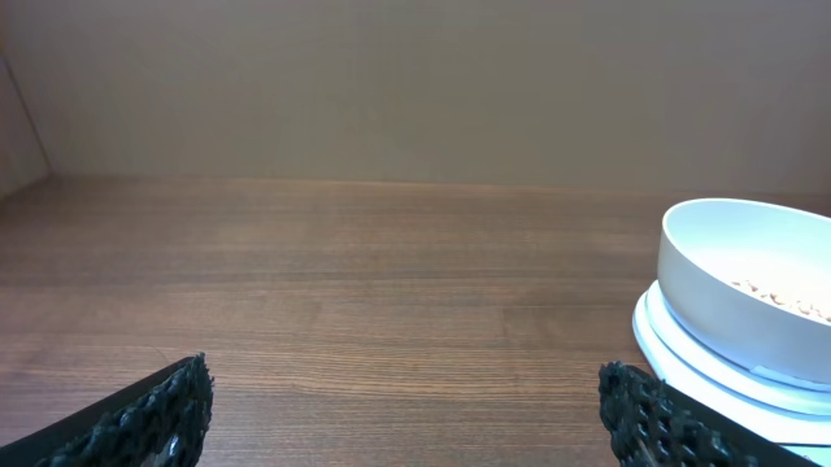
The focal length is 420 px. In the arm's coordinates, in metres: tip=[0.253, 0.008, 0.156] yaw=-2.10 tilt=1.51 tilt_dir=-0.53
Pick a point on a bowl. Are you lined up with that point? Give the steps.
Bowl: at (731, 239)
Going straight down, the gripper lands: below the image
Gap right in the image ≈ 0.266 m
Gap up in the image ≈ 0.238 m
Image right, in the arm's axes = (cos(yaw), sin(yaw)) = (cos(-2.10), sin(-2.10)) = (-0.505, -0.863)
Image up, in the arm's axes = (-sin(yaw), cos(yaw)) = (0.863, -0.505)
Move = gap right × image right + gap up × image up = 0.266 × (-0.505, -0.863) + 0.238 × (0.863, -0.505) = (0.071, -0.350) m
New position = tip + move = (0.253, 0.008) + (0.071, -0.350) = (0.324, -0.342) m
Distance to move = √(0.071² + (-0.350)²) = 0.357 m
Lined up (within 0.02 m)? 0.357 ≥ 0.02, so no
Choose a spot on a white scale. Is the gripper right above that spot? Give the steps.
White scale: at (783, 410)
Going straight down, the gripper lands: below the image
Gap right in the image ≈ 0.232 m
Gap up in the image ≈ 0.107 m
Image right, in the arm's axes = (cos(yaw), sin(yaw)) = (cos(-2.10), sin(-2.10)) = (-0.505, -0.863)
Image up, in the arm's axes = (-sin(yaw), cos(yaw)) = (0.863, -0.505)
Move = gap right × image right + gap up × image up = 0.232 × (-0.505, -0.863) + 0.107 × (0.863, -0.505) = (-0.025, -0.254) m
New position = tip + move = (0.253, 0.008) + (-0.025, -0.254) = (0.228, -0.246) m
Distance to move = √((-0.025)² + (-0.254)²) = 0.255 m
Lined up (within 0.02 m)? 0.255 ≥ 0.02, so no
